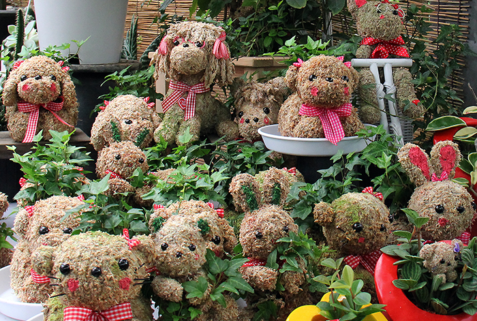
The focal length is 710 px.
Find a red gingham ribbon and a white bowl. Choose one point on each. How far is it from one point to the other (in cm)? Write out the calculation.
Red gingham ribbon: at (36, 114), depth: about 192.5 cm
White bowl: at (309, 143), depth: about 165.3 cm
Difference in the image plane: about 71.9 cm
Depth difference = 192.5 - 165.3 = 27.2 cm
Total distance = sqrt(difference in the image plane^2 + depth difference^2) = sqrt(71.9^2 + 27.2^2) = 76.9 cm
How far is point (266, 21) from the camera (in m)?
2.198
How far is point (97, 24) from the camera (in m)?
2.226
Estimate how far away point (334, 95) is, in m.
1.631
